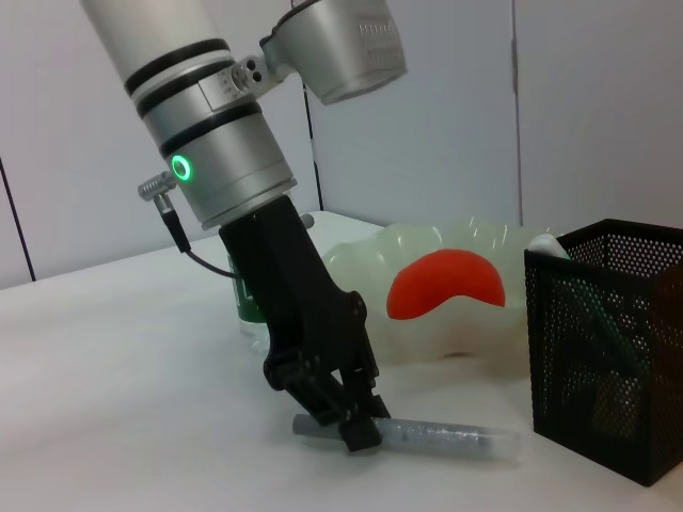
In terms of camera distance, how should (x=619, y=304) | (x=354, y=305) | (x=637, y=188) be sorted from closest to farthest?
(x=619, y=304) → (x=354, y=305) → (x=637, y=188)

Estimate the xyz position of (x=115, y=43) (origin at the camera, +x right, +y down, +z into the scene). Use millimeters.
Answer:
(-108, -100, 304)

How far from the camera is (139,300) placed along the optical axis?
26.79 inches

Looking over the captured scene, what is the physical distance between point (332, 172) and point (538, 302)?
1.999ft

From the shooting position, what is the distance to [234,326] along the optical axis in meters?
0.579

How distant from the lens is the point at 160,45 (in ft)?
0.980

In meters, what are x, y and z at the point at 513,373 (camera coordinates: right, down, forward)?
(0.113, 0.079, 0.442)

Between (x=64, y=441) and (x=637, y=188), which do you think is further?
(x=637, y=188)

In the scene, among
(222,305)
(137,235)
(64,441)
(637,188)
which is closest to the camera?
(64,441)

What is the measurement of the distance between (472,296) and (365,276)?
0.131m

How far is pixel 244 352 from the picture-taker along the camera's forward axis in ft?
1.718

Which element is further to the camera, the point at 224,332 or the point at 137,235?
the point at 137,235

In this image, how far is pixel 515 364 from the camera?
0.455m

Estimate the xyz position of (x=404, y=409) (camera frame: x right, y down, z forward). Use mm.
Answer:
(36, 97, 415)

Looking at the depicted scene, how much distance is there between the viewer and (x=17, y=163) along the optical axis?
0.766m

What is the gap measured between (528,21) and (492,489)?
0.409 m

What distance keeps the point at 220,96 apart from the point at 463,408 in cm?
24.0

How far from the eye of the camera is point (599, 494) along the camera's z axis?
321 mm

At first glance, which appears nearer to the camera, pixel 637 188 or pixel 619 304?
pixel 619 304

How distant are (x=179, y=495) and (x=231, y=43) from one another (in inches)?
25.50

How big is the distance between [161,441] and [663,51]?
441 millimetres

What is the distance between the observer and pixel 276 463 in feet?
1.227

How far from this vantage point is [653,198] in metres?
0.511
